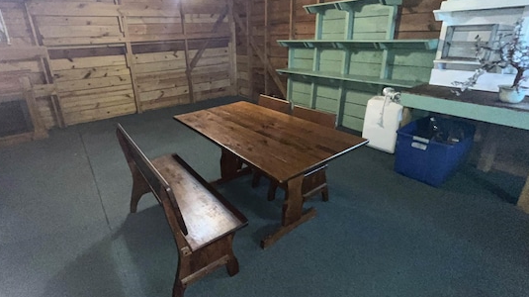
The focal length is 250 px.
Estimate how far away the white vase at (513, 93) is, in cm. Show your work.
Opposite edges: (498, 92), (525, 96)
Physical span ≈ 20.4 cm
Apparent span = √((525 − 498)² + (96 − 92)²) = 27 px
Depth = focal length × physical span ÷ apparent span = 250 × 20.4 ÷ 27 = 188.9 cm
